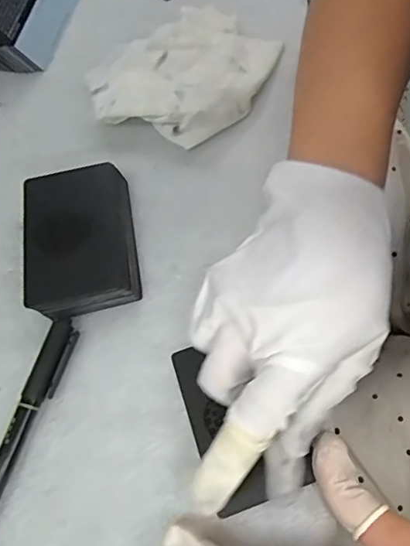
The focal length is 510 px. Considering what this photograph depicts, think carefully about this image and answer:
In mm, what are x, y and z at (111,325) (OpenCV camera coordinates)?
(-51, 29, 297)

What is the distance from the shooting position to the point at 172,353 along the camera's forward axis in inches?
11.20

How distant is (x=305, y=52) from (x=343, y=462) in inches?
8.83

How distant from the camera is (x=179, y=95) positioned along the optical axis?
1.089 ft

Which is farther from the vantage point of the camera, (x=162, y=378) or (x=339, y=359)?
(x=162, y=378)

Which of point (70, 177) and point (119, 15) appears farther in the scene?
point (119, 15)

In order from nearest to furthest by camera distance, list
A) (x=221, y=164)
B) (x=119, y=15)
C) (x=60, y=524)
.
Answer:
(x=60, y=524) → (x=221, y=164) → (x=119, y=15)

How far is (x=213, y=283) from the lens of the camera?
247mm

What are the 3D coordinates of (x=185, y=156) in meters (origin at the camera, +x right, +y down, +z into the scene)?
(-0.011, -0.077, 0.340)

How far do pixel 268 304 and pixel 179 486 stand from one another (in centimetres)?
10.6

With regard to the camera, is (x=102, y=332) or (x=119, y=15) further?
(x=119, y=15)

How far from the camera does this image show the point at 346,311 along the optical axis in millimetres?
215

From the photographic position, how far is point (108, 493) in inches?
10.23

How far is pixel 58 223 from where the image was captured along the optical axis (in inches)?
12.32

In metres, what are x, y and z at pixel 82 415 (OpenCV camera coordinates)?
(-0.062, 0.074, 0.277)

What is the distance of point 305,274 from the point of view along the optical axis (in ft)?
0.720

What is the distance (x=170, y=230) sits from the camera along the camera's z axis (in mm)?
318

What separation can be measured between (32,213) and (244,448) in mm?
189

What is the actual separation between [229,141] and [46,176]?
4.60 inches

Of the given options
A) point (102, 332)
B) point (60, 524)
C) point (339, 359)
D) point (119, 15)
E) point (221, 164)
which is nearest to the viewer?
point (339, 359)

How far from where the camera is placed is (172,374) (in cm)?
28.1

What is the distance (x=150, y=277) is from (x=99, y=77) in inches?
6.00

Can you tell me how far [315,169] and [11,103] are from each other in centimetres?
24.4
